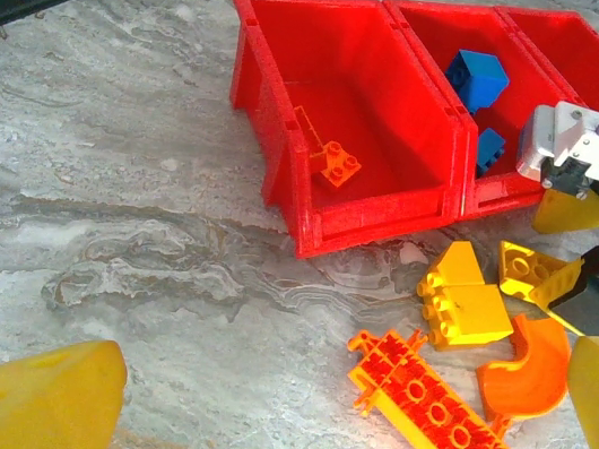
[request] Which sideways move, left or right, gets the gripper away from the orange studded plate at (x=428, y=402)?
[reply] Left
[request] Relative position in the image: is the small orange brick at (x=338, y=162) right or left of the orange studded plate at (x=428, y=402)?
[reply] Left
[request] Image-space vertical direction needed to move the orange studded plate at (x=428, y=402) onto the small orange brick at (x=338, y=162): up or down?
[reply] Up
[request] Looking at this image, if the gripper moves 52 cm forward, will the fingertips travel beyond the small orange brick at (x=338, y=162)?
[reply] Yes
